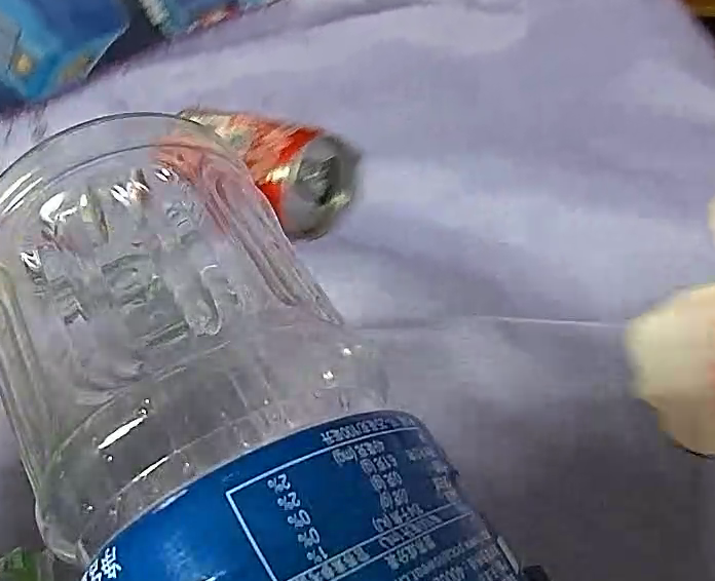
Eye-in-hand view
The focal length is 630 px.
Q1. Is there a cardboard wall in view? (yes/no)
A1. no

Q2. Checking: how far is the blue label at (289, 580) from my camera right now? Don't guess: give 'n/a' if it isn't shown.
A2. 7.0 centimetres

Q3. How far does the camera sit from the spot at pixel (96, 361)?
A3. 9.2 centimetres

